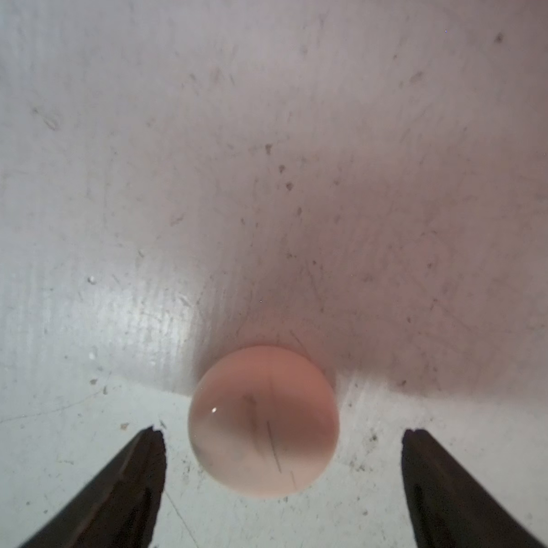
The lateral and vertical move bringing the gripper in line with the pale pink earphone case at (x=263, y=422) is 0.4 inches to the left and 0.4 inches up.
